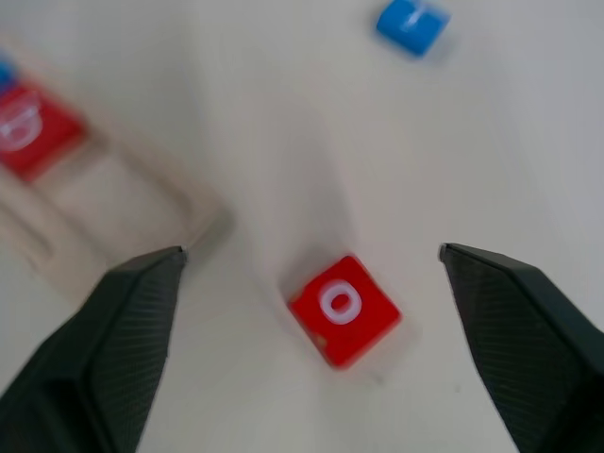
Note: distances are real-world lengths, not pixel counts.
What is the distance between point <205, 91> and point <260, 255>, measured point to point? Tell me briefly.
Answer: Approximately 0.08 m.
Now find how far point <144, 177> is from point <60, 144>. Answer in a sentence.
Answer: The distance is about 0.04 m.
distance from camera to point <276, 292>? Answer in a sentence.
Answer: It's 0.14 m away.
